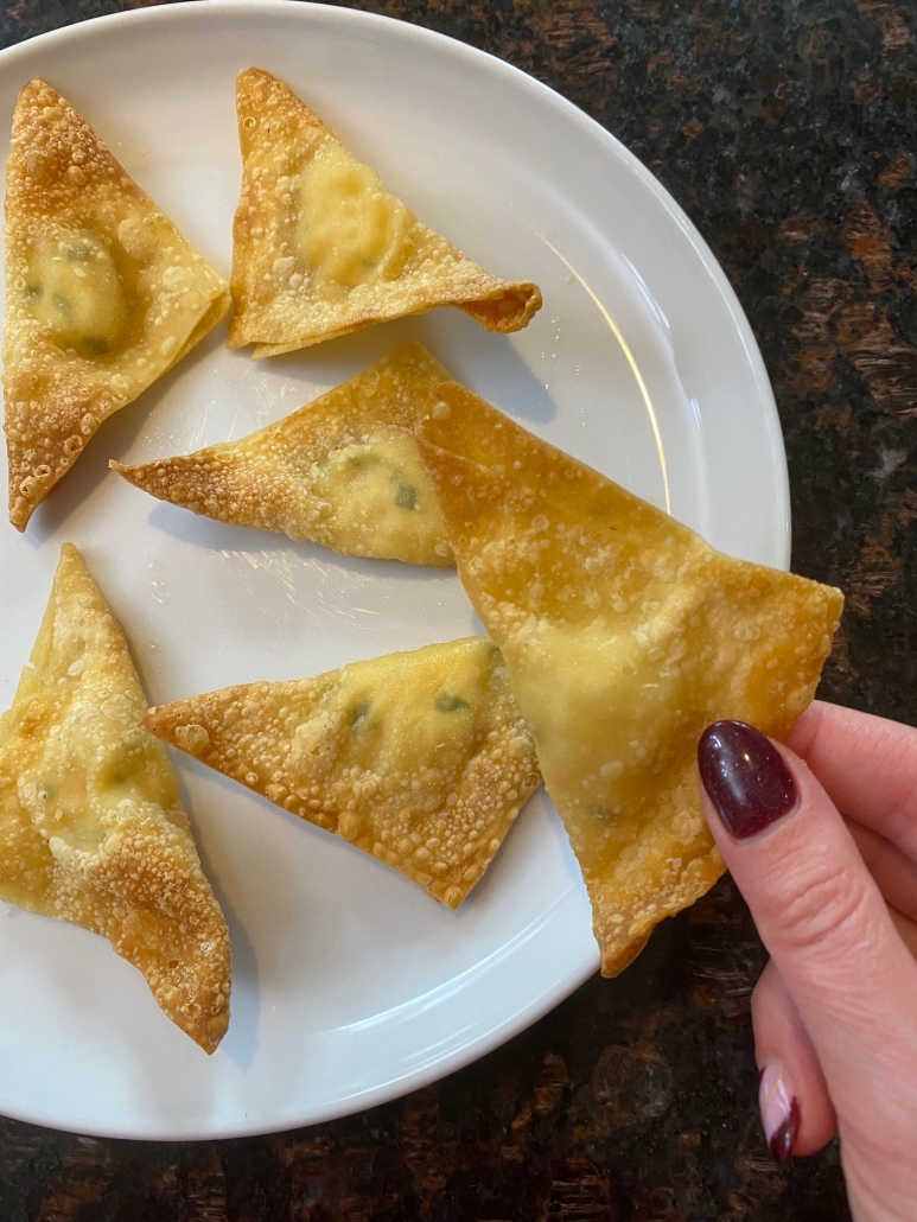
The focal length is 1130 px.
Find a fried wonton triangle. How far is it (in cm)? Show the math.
Pixel: (616, 653)
Edges: (454, 383), (714, 878)
Span in pixels = sqrt((714 - 454)^2 + (878 - 383)^2) = 559 px
Physical span: about 8.2 cm
Distance from the camera = focal length * physical span / span in pixels = 1130 * 8.2 / 559 = 16.6 cm
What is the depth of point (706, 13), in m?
0.22
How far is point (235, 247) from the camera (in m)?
0.21
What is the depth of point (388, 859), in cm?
20.0
